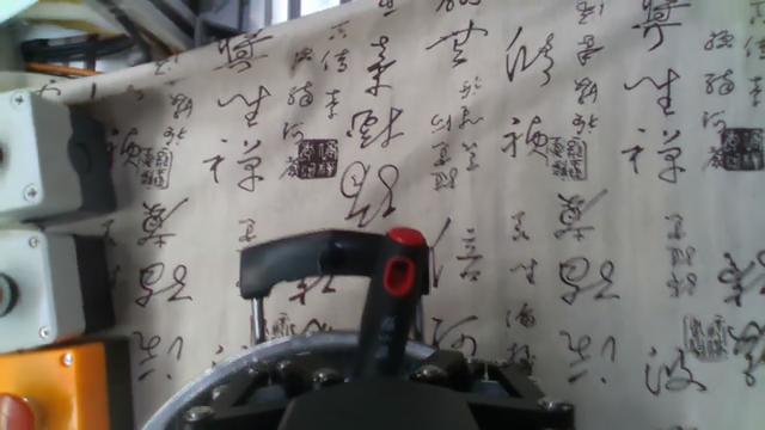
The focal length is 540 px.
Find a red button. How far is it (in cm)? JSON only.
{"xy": [399, 269], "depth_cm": 25.4}
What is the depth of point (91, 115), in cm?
41.6
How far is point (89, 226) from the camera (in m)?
0.412
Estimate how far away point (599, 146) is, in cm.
39.3
